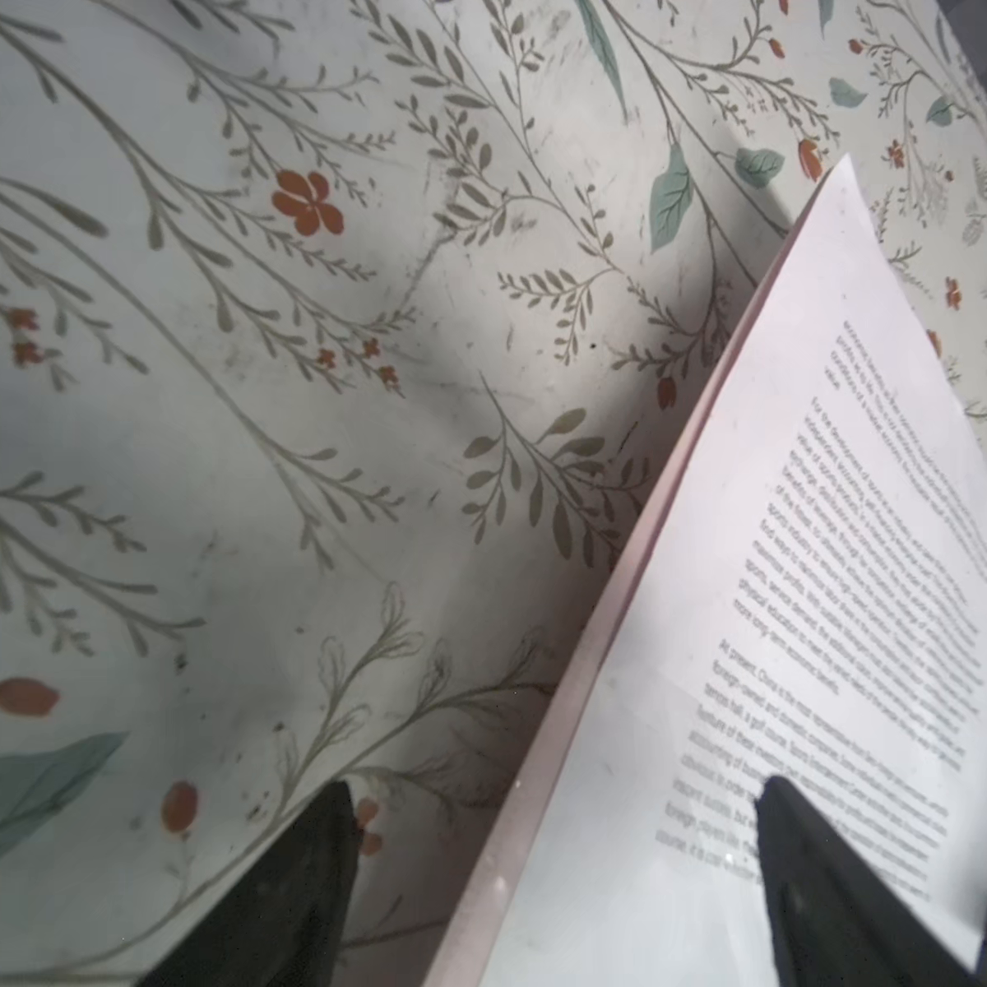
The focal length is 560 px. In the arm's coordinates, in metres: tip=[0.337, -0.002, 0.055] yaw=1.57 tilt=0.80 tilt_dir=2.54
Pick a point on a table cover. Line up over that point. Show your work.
Table cover: pixel (193, 342)
Where the gripper would land: (460, 755)
Error right in the image: about -0.059 m
Error up in the image: about 0.081 m
Image right, in the arm's axes = (cos(yaw), sin(yaw)) = (cos(1.57), sin(1.57)) = (0.001, 1.000)
Image up, in the arm's axes = (-sin(yaw), cos(yaw)) = (-1.000, 0.001)
Move = error right * image right + error up * image up = -0.059 * (0.001, 1.000) + 0.081 * (-1.000, 0.001) = (-0.081, -0.059) m
New position = tip + move = (0.337, -0.002) + (-0.081, -0.059) = (0.256, -0.061) m
Distance to move = sqrt((-0.081)^2 + (-0.059)^2) = 0.100 m
Already lined up (within 0.02 m)? 0.100 >= 0.02, so no
